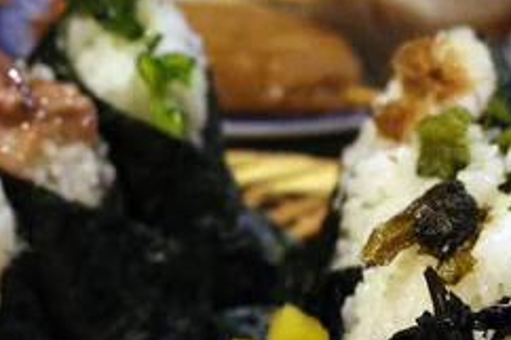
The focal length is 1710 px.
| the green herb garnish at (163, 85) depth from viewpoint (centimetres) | 38.5 |
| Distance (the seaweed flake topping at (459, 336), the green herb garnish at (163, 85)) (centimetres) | 12.1 |
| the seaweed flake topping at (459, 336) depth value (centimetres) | 29.4 |
